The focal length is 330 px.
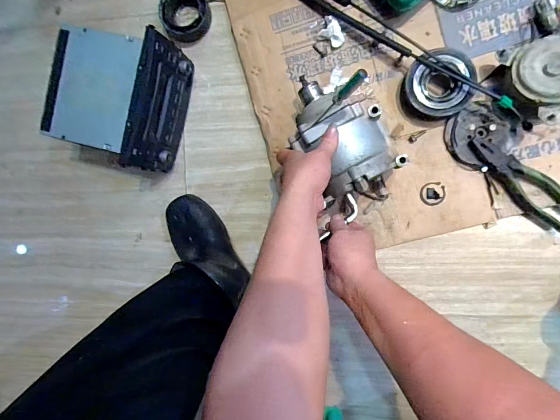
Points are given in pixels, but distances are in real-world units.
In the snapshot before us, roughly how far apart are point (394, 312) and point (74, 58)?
611 mm

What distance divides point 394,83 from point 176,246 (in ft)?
1.560

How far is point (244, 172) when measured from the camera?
0.618 metres

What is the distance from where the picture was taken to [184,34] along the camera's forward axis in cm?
60.9

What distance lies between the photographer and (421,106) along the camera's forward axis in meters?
0.522

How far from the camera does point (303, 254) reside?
33.8cm

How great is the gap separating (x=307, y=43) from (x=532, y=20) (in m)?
0.356

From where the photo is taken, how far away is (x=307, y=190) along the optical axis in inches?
14.87

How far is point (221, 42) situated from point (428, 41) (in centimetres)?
36.3

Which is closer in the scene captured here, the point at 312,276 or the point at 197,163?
the point at 312,276

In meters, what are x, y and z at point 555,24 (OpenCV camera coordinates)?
(0.421, -0.283, 0.508)

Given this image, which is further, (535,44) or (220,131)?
(220,131)

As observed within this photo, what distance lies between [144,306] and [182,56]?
0.431 meters

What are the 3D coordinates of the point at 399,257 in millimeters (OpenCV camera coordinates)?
(204, 81, 566)

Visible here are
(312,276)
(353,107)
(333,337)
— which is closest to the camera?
(312,276)

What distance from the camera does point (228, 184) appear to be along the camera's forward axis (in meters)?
0.622

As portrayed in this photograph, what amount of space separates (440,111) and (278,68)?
0.920 feet

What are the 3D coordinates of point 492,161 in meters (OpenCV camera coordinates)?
(0.332, -0.076, 0.519)

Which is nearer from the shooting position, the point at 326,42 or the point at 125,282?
the point at 326,42

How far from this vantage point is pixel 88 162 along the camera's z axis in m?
0.678

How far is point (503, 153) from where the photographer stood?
528 millimetres

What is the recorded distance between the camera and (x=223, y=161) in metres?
0.627

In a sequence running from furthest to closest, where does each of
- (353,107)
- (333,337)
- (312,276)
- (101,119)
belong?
(333,337), (101,119), (353,107), (312,276)
